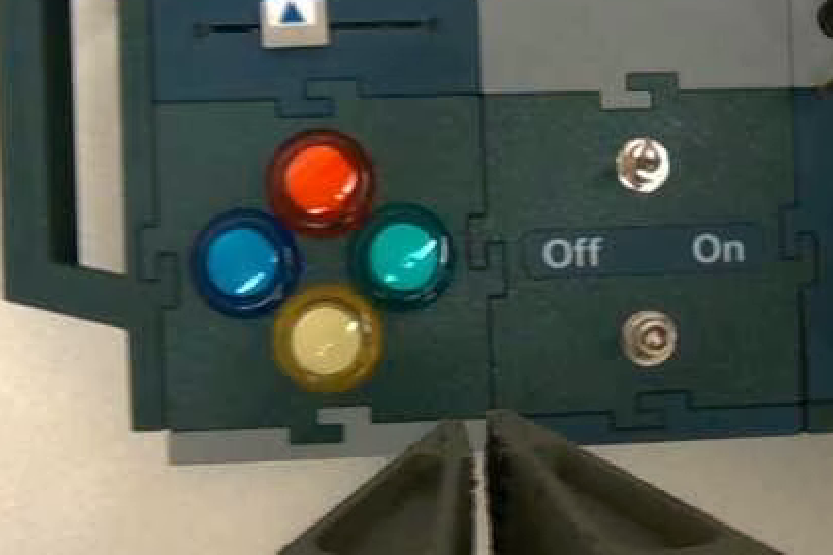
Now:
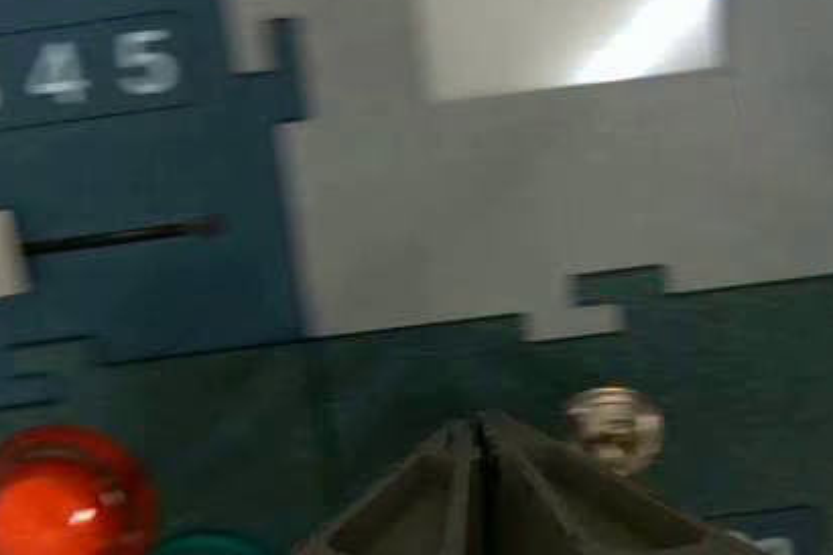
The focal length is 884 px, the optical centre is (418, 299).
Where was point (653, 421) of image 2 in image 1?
[666, 163]
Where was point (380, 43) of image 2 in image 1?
out of view
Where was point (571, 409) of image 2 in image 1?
[623, 151]
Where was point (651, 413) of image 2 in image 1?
[666, 158]
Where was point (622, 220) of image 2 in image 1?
[655, 46]
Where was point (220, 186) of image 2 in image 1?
[441, 3]
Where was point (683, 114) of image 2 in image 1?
out of view
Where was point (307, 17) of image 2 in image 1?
out of view
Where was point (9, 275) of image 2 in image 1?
[324, 31]
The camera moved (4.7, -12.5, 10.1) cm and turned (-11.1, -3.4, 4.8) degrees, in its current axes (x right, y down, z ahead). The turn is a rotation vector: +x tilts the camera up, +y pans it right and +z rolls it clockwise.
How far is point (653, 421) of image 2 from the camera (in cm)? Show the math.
Same point in image 1: (666, 163)
Lens distortion: small
With the camera's turn undone = (666, 163) rotated by (11.1, 3.4, -4.8) degrees = (718, -49)
Disparity in y = -49 - 421 = -470 px
Pixels from centre = -49 - 299 = -348 px
Depth = (focal length * move down - pixels from centre * move ahead) / disparity = (884 * (-12.5) - (-348) * 10.1) / (-470) = (-11050 - (-3514.8)) / (-470) = -7535.2 / (-470) = 16.0 cm
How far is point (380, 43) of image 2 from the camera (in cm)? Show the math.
Same point in image 1: out of view, so can't triangulate
Estimated depth: about 14.6 cm
